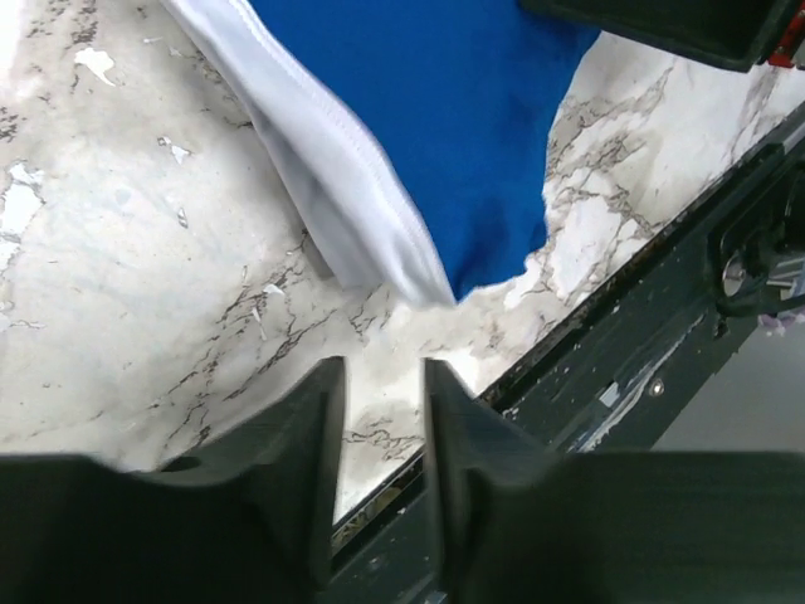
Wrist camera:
On the horizontal axis of the image, the gripper is positioned relative to the blue cloth at column 457, row 84 on the left.
To get to the spot where the fabric at column 404, row 116 is, the blue cloth at column 457, row 84 should go, by the camera's axes, 2 cm left, 1 cm down and 1 cm back.
